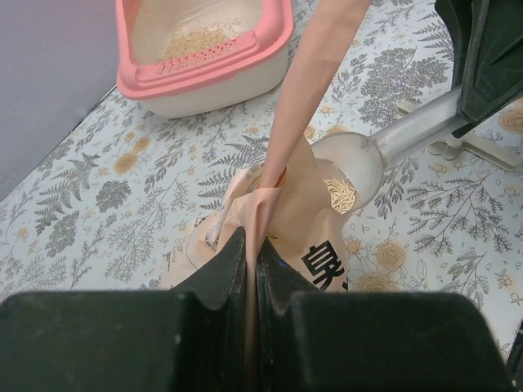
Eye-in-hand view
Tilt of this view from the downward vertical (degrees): 35
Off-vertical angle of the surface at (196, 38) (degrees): 84
